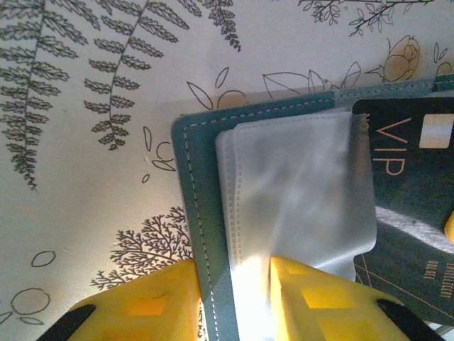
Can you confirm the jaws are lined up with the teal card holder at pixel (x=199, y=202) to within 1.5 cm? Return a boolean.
false
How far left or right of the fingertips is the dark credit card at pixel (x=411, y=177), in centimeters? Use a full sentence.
The arm's lateral step to align the jaws with the dark credit card at pixel (x=411, y=177) is 6 cm to the right.
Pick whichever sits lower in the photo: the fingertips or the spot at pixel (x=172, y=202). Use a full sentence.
The fingertips are lower in the photo.
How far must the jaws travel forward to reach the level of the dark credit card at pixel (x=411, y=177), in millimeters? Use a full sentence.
For the fingertips to be even with the dark credit card at pixel (x=411, y=177), the arm must advance 15 mm.
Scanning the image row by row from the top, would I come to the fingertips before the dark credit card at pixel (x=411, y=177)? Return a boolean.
False.
